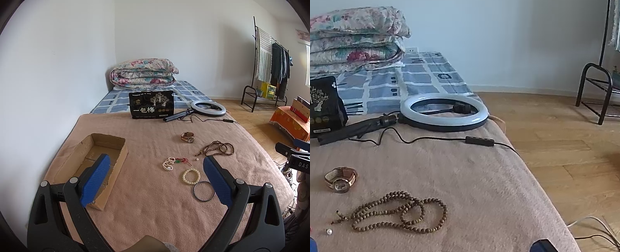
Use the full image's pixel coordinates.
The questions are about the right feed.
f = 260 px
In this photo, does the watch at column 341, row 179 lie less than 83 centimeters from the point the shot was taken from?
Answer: Yes
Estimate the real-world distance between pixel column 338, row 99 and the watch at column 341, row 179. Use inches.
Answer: About 9.3 inches
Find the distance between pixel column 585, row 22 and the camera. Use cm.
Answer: About 187.6 centimeters
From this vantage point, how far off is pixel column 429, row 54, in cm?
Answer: About 161.8 centimeters
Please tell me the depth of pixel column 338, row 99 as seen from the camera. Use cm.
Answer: About 55.9 centimeters
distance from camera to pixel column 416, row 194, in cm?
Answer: About 43.0 centimeters
